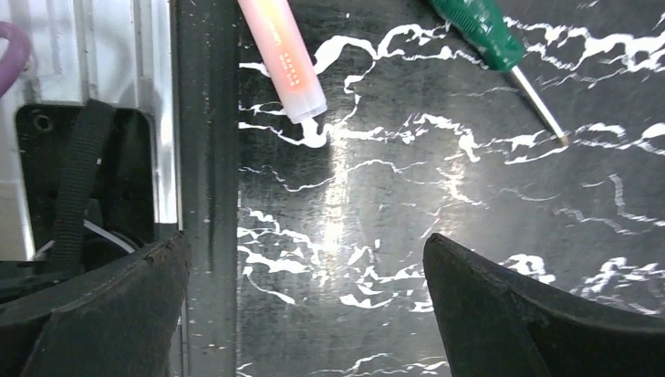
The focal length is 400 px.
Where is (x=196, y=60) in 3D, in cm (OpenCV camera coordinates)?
(-8.0, -7.5, 22.8)

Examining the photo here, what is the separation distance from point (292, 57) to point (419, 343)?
21.8 centimetres

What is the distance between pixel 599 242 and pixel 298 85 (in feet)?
0.812

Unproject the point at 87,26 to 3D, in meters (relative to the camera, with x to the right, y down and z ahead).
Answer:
(-0.130, -0.086, 0.202)

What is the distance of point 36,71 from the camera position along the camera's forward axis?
0.200 metres

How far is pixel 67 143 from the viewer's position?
21.6 centimetres

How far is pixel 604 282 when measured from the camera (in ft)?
1.003

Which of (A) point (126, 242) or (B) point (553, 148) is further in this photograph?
(B) point (553, 148)

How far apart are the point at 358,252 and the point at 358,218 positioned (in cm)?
2.4

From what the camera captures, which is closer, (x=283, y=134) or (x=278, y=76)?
(x=278, y=76)

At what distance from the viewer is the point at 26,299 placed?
0.264 feet

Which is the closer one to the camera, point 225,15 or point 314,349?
point 225,15

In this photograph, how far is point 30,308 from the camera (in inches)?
2.89

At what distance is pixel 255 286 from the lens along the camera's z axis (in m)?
0.256

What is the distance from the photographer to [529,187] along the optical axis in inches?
10.73

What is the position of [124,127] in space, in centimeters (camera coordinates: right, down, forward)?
(-11.9, -3.5, 21.9)

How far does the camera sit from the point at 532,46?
9.69 inches

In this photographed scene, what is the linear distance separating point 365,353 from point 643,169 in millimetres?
235

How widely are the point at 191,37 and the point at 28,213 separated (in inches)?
5.41

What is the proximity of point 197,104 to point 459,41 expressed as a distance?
159mm

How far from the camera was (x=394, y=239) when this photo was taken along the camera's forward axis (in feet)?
0.868
